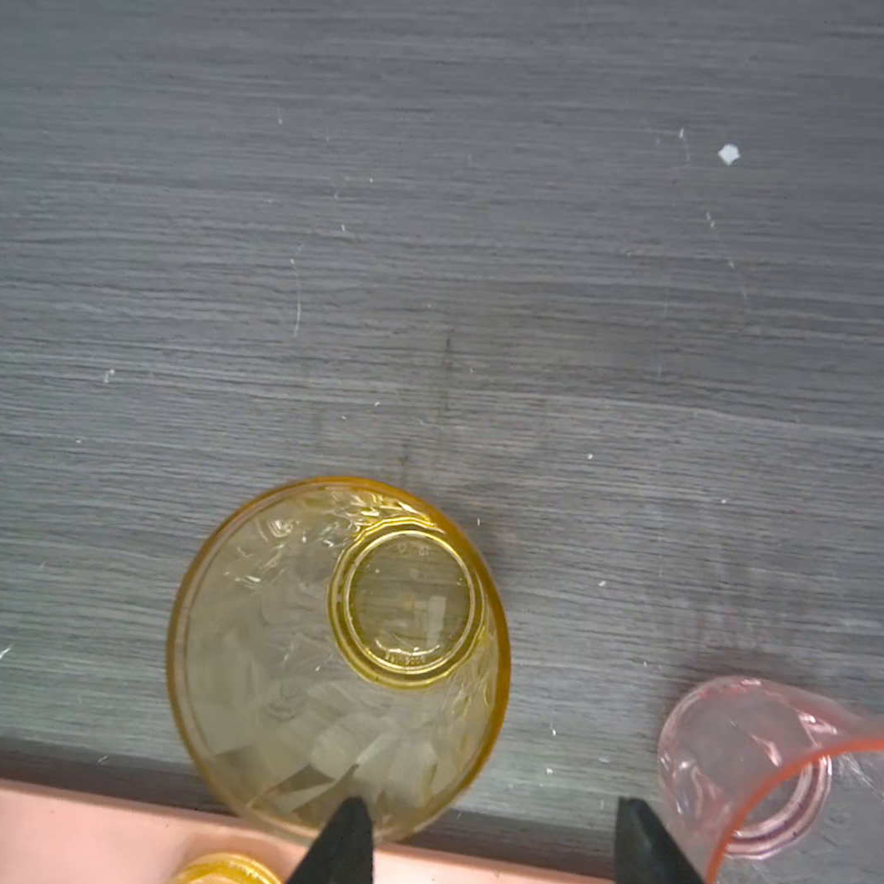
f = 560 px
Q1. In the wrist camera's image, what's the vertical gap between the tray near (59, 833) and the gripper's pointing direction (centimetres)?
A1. 12.7 centimeters down.

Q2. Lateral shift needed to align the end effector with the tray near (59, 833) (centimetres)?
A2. 17.6 centimeters left.

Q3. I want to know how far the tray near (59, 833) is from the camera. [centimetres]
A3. 22.9 centimeters.

